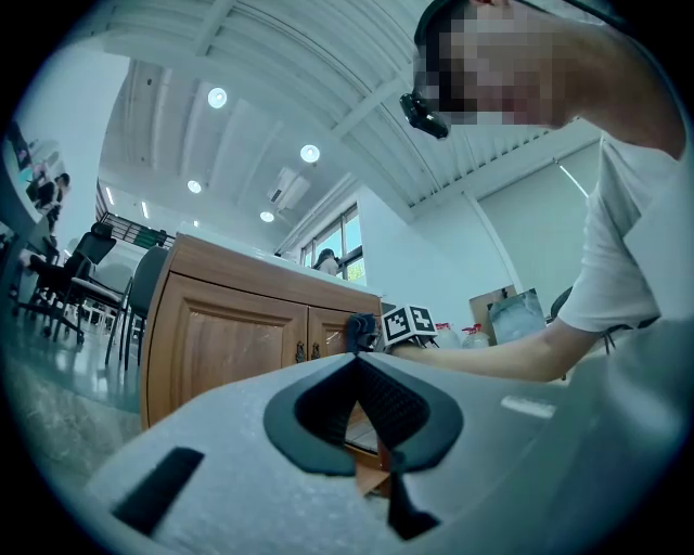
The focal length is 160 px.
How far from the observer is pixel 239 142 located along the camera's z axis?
3888mm

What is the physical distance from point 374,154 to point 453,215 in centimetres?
160.8

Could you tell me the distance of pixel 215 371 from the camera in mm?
195

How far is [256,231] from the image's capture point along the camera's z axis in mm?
6714

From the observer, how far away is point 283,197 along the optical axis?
5.372 metres

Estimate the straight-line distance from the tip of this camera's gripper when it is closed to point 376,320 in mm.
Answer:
427

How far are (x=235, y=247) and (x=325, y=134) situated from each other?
2.026 m

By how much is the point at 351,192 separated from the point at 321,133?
11.449ft

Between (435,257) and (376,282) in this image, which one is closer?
(435,257)

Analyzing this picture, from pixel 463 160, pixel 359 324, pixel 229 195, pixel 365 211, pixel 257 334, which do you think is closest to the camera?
pixel 257 334

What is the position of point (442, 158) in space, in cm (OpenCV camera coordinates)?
(141.3, -179.5, 200.4)

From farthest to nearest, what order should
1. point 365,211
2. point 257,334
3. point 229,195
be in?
point 229,195, point 365,211, point 257,334

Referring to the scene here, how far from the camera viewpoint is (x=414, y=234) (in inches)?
113.67

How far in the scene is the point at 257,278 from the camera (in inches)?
11.72

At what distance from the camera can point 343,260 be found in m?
4.630

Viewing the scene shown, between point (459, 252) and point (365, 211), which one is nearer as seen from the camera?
point (459, 252)

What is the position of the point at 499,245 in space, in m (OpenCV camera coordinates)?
(2.053, -0.413, 1.787)

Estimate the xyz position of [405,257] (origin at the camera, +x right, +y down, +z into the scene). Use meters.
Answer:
(0.999, -0.330, 2.928)

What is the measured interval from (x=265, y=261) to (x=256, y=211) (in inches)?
305.86

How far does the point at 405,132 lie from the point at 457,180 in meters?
1.345

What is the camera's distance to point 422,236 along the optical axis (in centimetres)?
275.4

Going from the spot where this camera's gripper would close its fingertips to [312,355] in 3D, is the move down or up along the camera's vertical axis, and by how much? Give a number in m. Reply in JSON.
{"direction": "down", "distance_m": 0.114}

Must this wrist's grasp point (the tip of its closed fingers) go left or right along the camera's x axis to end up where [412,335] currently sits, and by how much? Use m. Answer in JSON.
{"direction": "right", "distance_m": 0.101}

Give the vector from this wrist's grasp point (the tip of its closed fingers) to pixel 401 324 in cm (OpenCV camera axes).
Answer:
(8.7, 3.9, 18.1)

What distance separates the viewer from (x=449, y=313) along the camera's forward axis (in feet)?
6.931
